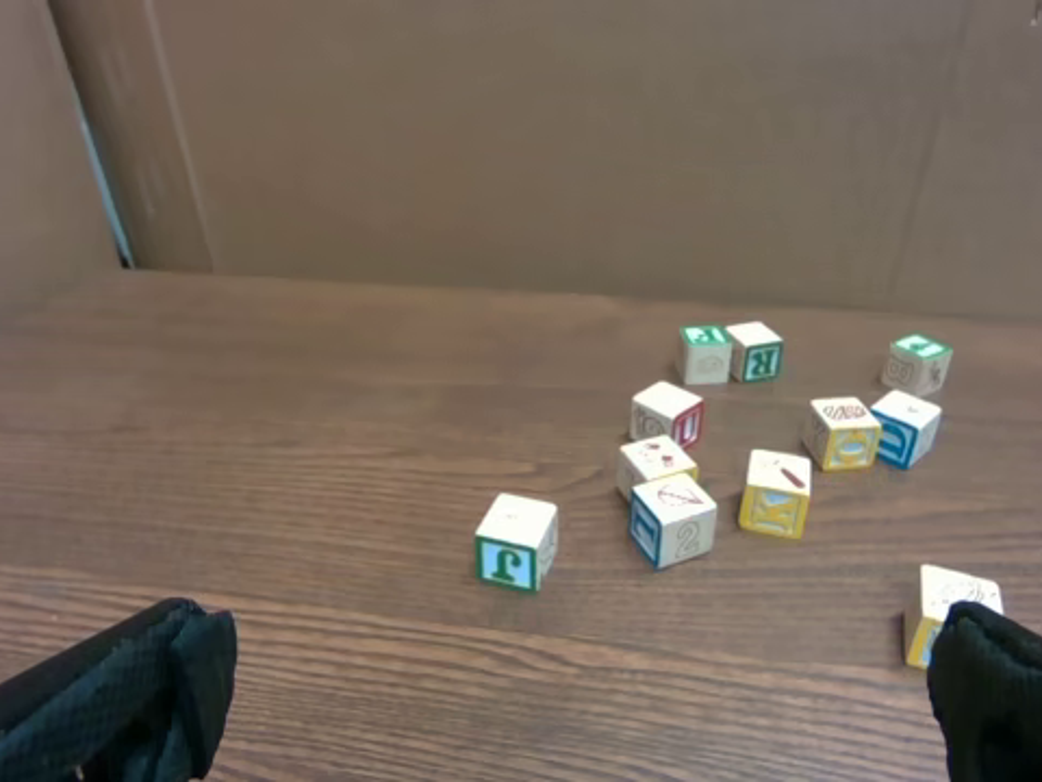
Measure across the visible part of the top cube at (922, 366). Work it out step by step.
True size ≈ 3.7 cm
Edge pixels: (890, 355), (945, 374)
Size in the image = √((945 − 890)² + (374 − 355)²) = 58 px
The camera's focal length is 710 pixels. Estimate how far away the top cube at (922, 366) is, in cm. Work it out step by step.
Distance = focal length × true size ÷ size in the image = 710 × 3.7 ÷ 58 = 45.3 cm
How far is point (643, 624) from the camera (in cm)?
30.7
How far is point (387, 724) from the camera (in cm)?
26.6
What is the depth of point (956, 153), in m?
0.528
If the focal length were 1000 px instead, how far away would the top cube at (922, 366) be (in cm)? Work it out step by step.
Distance = focal length × true size ÷ size in the image = 1000 × 3.7 ÷ 58 = 63.8 cm
